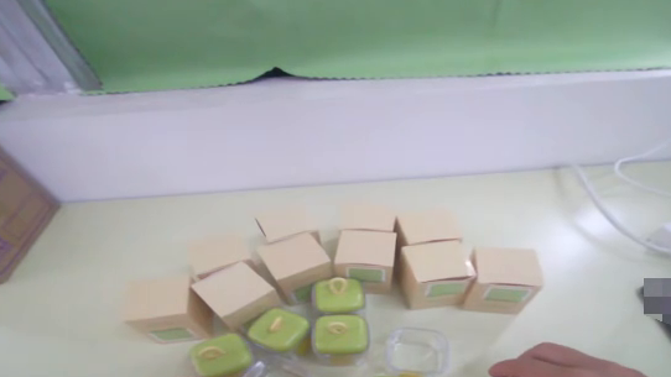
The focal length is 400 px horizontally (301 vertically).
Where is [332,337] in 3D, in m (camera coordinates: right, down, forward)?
(-0.003, 0.154, 0.290)

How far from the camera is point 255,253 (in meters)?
0.354

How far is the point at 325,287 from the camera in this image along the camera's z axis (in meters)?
0.331

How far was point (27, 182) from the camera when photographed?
48.6 cm

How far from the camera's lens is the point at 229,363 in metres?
0.279

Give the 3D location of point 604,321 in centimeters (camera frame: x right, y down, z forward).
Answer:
(24.4, 15.8, 33.6)

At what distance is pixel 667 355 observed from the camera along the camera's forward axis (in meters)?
0.299

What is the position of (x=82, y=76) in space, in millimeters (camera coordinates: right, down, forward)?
(-295, -164, 527)

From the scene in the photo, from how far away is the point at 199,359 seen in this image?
10.99 inches

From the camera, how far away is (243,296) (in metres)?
0.312

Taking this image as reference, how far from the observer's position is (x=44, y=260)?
1.457ft

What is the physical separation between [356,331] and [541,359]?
133 millimetres

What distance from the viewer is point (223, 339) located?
28.9 cm

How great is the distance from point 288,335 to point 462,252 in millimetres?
175
